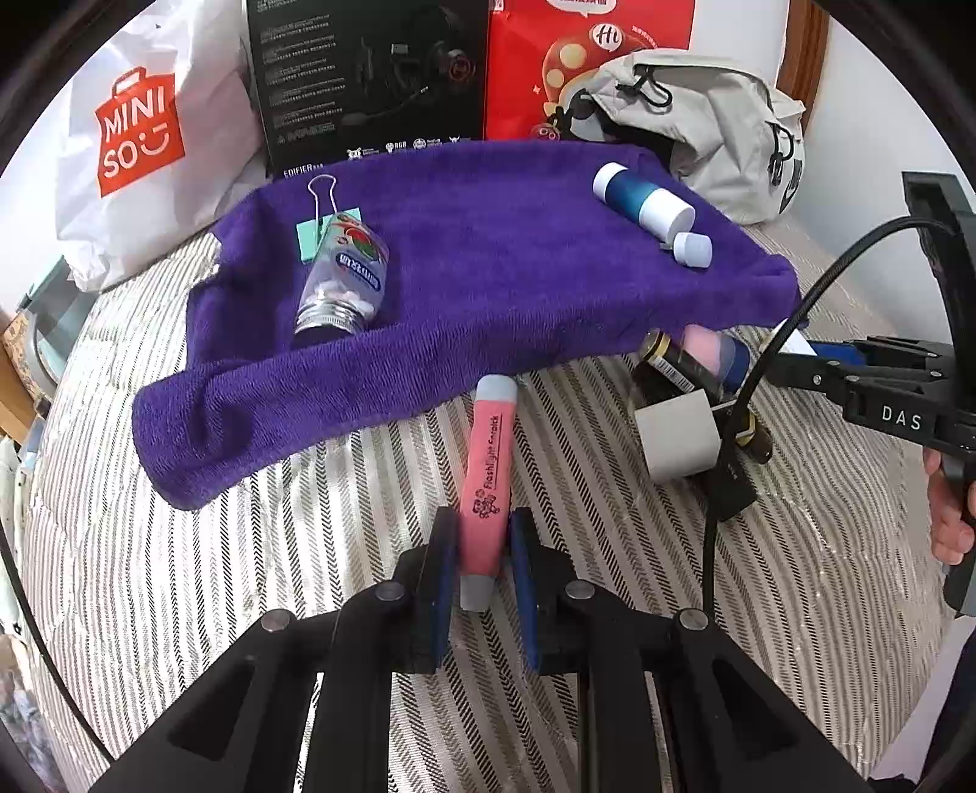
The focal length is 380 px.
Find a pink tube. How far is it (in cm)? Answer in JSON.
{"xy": [486, 496], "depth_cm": 12.2}
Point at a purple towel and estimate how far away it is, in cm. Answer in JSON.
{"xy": [513, 271], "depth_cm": 19.3}
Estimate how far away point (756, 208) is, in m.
0.25
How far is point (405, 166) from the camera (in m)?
0.23
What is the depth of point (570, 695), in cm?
9.5
